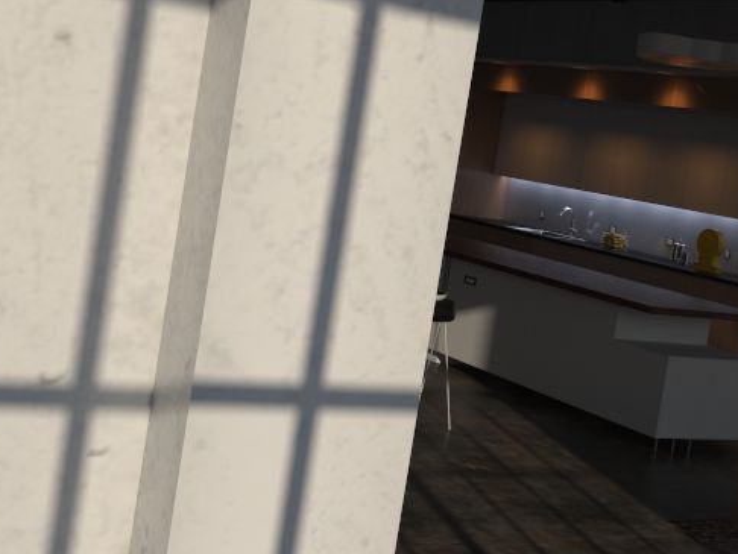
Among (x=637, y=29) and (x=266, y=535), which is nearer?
(x=266, y=535)

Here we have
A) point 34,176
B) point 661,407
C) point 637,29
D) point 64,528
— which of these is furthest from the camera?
point 637,29

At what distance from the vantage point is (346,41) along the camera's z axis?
2.00m

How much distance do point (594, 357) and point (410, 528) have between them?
3.46 meters

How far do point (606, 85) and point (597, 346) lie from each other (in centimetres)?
403

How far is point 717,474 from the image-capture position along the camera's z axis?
28.5 ft

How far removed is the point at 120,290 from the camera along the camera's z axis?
6.64 ft

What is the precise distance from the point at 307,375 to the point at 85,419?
34 cm

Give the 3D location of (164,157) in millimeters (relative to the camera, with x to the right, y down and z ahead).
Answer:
(-310, -182, 2021)

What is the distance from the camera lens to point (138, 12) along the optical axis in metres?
1.96

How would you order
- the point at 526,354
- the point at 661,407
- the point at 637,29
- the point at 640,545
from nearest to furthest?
the point at 640,545
the point at 661,407
the point at 526,354
the point at 637,29

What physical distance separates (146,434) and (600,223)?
12.1m

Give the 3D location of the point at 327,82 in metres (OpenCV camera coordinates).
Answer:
(-0.06, -0.29, 1.99)

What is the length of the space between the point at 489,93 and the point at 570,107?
3.76 ft

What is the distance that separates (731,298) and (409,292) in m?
9.61

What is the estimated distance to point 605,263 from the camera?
41.3 ft

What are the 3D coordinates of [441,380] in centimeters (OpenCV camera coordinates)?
(55, 79, 1045)

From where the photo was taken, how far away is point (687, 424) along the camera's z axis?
29.9ft

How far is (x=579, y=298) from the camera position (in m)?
9.69

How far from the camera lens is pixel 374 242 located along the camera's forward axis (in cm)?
208

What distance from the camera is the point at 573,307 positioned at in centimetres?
974

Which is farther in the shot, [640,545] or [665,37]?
[665,37]

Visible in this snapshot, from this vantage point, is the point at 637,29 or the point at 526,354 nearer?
the point at 526,354
